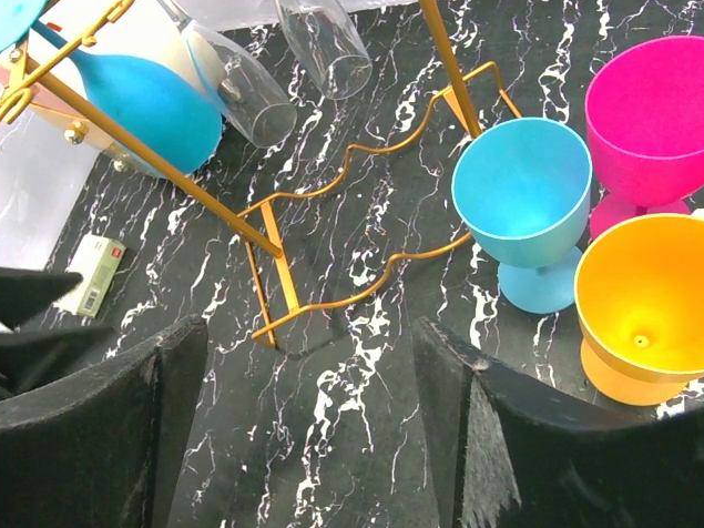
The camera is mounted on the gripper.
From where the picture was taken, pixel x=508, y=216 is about 37 cm away.
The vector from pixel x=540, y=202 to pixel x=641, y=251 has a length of 9 cm.
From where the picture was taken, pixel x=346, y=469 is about 44 cm away.
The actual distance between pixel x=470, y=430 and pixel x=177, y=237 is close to 62 cm.
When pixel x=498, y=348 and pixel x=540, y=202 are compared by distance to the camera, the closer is pixel x=540, y=202.
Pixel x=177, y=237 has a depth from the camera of 65 cm.
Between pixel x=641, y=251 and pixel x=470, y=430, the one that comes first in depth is pixel x=470, y=430.
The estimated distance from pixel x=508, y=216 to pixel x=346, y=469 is 27 cm.
